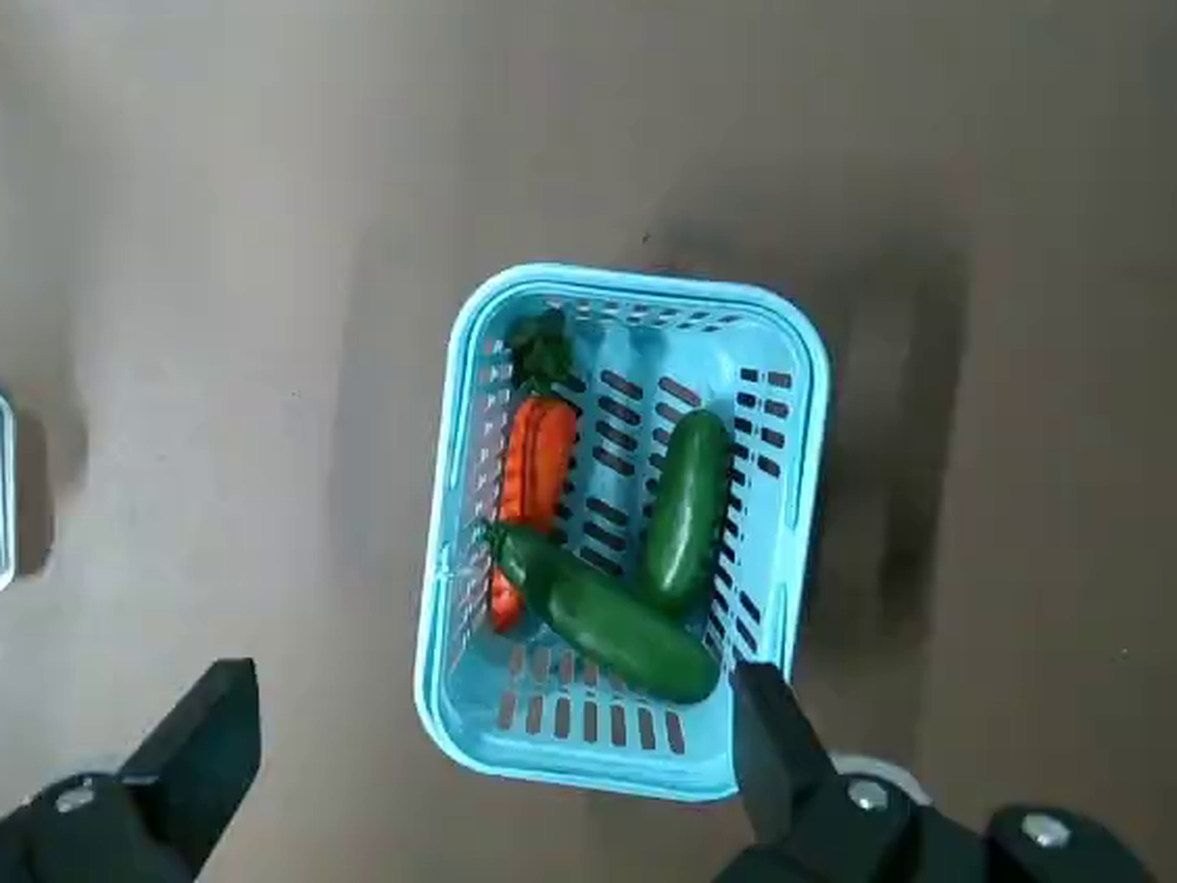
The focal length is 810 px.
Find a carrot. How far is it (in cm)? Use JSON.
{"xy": [545, 422], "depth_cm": 53.7}
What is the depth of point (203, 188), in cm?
58.4
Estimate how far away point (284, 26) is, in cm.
57.6
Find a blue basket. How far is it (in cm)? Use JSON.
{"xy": [516, 706], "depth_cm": 48.5}
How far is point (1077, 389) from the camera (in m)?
0.56
